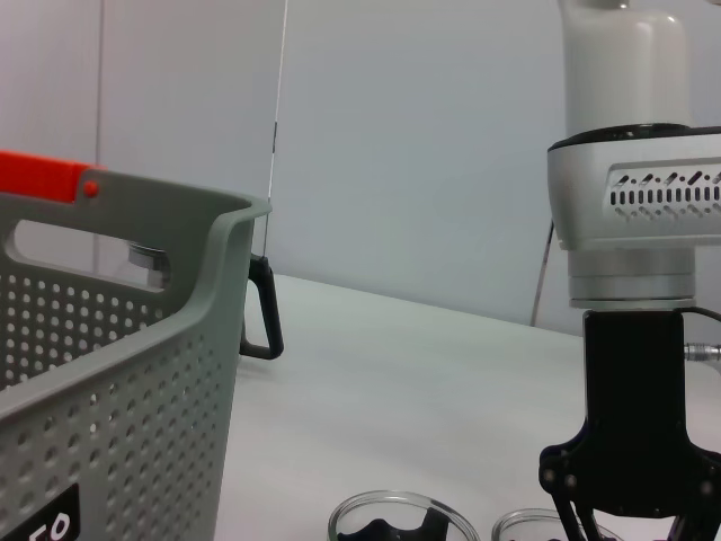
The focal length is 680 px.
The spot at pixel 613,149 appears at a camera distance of 31.9 cm.
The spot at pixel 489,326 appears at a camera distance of 86.0 cm.
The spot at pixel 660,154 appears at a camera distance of 31.3 cm.
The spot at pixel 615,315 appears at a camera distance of 32.9 cm.
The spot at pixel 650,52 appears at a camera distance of 32.6 cm.
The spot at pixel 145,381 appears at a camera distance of 25.7 cm.
